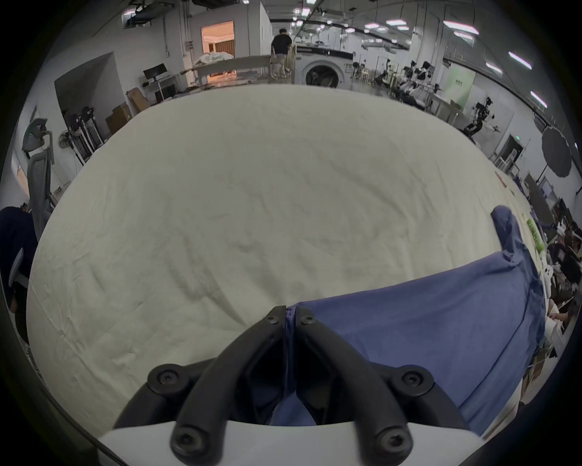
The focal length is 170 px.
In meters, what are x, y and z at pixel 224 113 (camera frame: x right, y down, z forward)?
(-0.171, -0.308, 0.348)

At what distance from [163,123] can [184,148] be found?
0.892 feet

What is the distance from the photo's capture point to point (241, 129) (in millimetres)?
284

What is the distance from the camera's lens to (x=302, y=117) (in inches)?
12.93

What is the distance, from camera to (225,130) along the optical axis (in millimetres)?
283

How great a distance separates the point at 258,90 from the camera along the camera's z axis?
1.671ft

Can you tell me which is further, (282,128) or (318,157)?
(282,128)

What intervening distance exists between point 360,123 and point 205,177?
1.211 ft

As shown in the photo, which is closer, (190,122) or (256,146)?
(256,146)

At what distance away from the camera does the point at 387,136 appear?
1.028ft

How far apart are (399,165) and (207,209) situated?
12.10 inches

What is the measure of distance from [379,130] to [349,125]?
7.9 centimetres

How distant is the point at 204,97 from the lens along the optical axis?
48.7 centimetres

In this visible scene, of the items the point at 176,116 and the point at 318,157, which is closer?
the point at 318,157

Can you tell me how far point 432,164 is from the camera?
0.27 meters

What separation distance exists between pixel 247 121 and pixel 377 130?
29.6 cm

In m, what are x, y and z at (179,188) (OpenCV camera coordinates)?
(-0.148, -0.059, 0.191)

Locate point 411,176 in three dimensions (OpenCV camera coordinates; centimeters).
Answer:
(20.2, -9.6, 23.4)

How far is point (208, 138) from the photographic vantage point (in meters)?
0.27

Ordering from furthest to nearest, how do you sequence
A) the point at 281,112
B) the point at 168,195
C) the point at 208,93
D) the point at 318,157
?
the point at 208,93, the point at 281,112, the point at 318,157, the point at 168,195

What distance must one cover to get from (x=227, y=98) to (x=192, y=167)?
1.417 ft

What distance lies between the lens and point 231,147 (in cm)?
24.3

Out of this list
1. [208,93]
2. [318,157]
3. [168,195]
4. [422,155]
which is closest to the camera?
[168,195]
